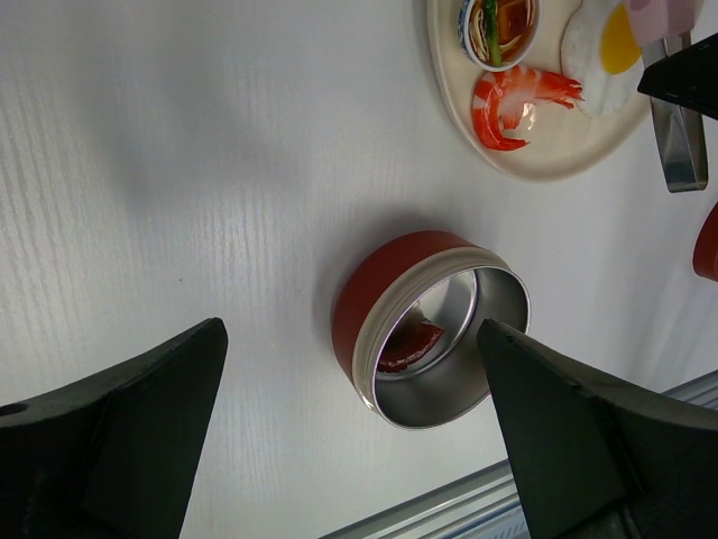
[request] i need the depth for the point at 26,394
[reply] 20.3 cm.
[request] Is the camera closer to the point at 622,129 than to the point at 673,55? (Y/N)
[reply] N.
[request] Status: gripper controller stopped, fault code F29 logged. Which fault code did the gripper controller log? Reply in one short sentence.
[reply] The gripper controller logged fault code F29.
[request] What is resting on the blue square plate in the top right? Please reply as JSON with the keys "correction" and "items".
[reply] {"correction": "The plate is cream and rounded, not blue and square.", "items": ["shrimp", "fried egg", "small bowl of food"]}
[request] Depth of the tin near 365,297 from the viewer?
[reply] 23.5 cm.
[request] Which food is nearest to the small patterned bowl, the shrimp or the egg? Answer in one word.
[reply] Shrimp
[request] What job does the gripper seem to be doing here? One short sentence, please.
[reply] It seems to be moving food into or out of a round metal-lined container.
